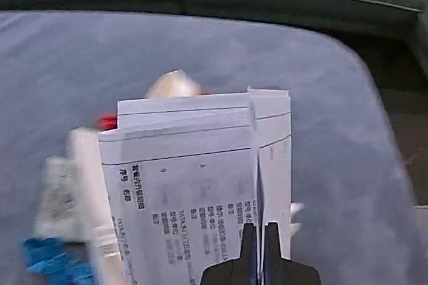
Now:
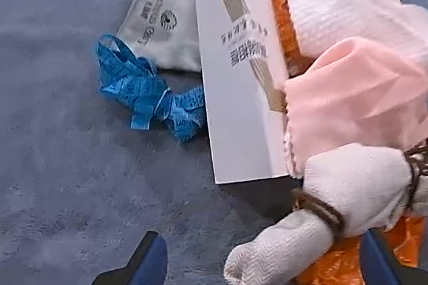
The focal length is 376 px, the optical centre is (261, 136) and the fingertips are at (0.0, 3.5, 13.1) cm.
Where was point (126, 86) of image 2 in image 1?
[43, 266]
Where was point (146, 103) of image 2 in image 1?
[58, 275]
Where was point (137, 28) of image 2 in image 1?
[48, 211]
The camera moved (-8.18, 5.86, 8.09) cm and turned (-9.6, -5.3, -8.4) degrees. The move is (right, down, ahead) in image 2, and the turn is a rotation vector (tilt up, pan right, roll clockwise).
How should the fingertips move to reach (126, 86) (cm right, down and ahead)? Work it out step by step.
In image 1: (43, 266)
Lens distortion: too large to triangulate
Depth by eye ≈ 18.1 cm
Right of the camera ≈ -6.8 cm
Down from the camera ≈ -2.5 cm
From the fingertips = (right, down, depth) - fingertips = (-6.8, -2.5, 18.1) - (0.0, 3.5, 13.1) = (-6.8, -6.0, 5.0) cm
If I closed now, would that point be between the fingertips? no
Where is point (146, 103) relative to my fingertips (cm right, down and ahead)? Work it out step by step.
In image 1: (58, 275)
Lens distortion: too large to triangulate
Depth by eye ≈ 19.0 cm
Right of the camera ≈ -6.0 cm
Down from the camera ≈ -1.7 cm
From the fingertips = (right, down, depth) - fingertips = (-6.0, -1.7, 19.0) - (0.0, 3.5, 13.1) = (-6.0, -5.2, 5.9) cm
If I closed now, would that point be between the fingertips? no
